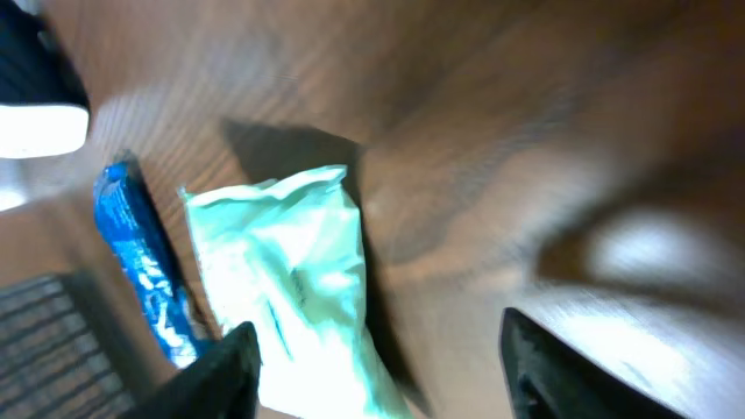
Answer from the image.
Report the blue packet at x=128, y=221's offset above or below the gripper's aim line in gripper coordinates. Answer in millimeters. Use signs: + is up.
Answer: -48
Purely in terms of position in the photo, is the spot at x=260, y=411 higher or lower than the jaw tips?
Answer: lower
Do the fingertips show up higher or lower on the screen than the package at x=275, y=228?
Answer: lower
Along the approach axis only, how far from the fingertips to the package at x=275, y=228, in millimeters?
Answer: 45
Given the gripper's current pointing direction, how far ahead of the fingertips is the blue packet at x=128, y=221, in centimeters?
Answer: 16.5
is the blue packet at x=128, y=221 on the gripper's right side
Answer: no
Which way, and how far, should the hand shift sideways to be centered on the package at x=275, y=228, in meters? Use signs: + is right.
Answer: -0.033
